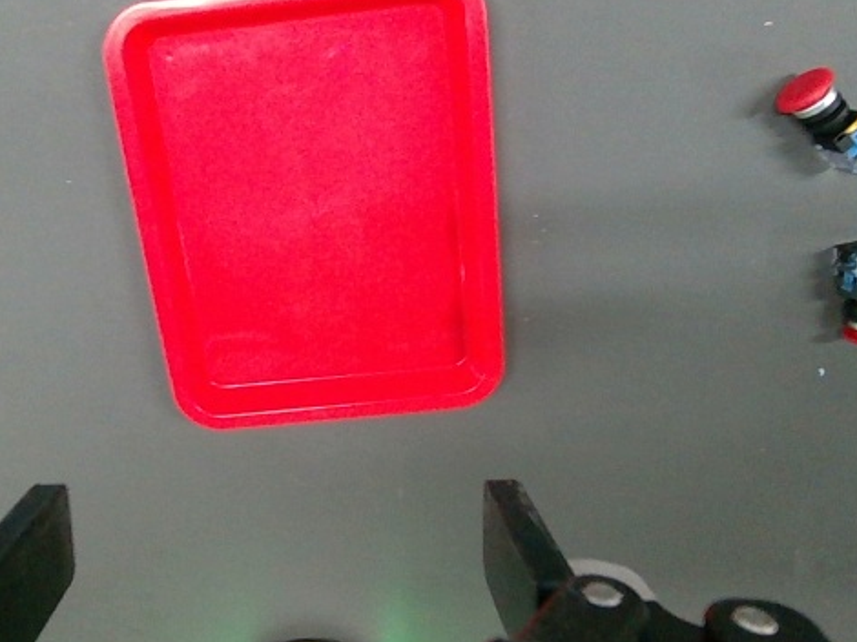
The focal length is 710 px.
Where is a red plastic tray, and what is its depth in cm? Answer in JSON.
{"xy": [305, 121], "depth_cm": 52.8}
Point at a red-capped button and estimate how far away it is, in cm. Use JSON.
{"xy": [812, 84], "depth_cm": 49.0}
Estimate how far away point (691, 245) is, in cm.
55.1
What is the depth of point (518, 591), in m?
0.122
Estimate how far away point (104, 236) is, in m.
0.559
